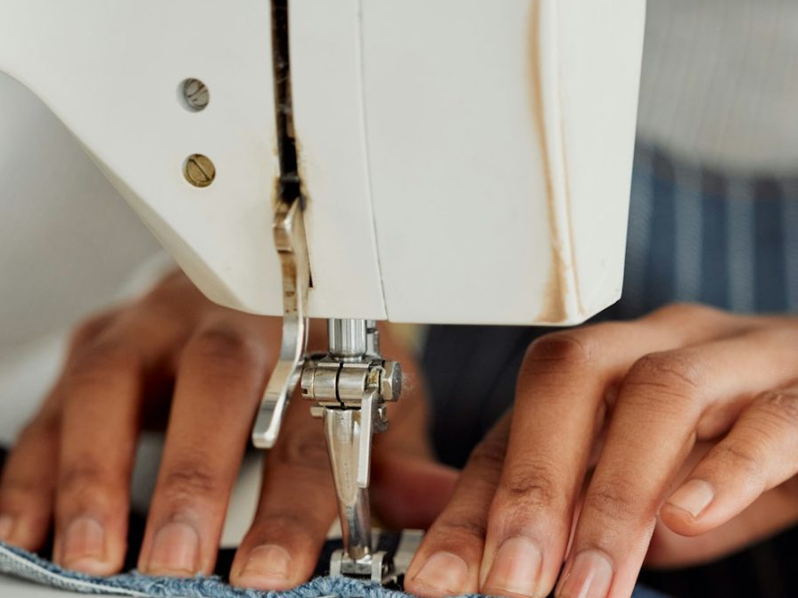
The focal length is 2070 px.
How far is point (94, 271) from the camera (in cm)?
63.5
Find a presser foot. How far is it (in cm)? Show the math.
Pixel: (379, 561)
Endpoints: (330, 573), (415, 552)
Span in the image = sqrt((415 - 330)^2 + (573 - 552)^2) = 88 px
Real span ≈ 2.0 cm
Depth = focal length * real span / span in the image = 2070 * 2.0 / 88 = 47.0 cm
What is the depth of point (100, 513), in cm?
50.0
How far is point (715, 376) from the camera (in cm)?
48.8
